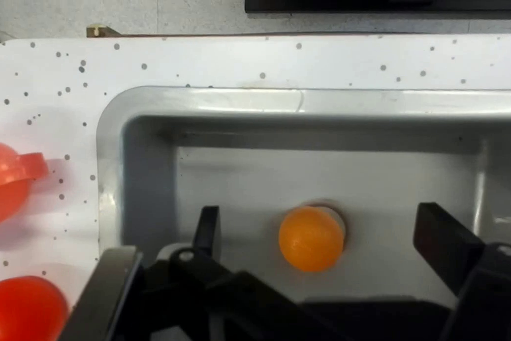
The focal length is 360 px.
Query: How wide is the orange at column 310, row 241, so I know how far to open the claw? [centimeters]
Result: Probably around 3.9 centimeters.
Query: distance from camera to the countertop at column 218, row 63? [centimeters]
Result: Depth: 19.0 centimeters.
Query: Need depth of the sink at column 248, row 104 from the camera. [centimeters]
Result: Roughly 19.0 centimeters.
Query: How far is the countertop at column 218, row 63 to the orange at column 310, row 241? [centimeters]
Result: approx 10.9 centimeters
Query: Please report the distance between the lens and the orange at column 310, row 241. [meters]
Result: It's 0.204 meters away.
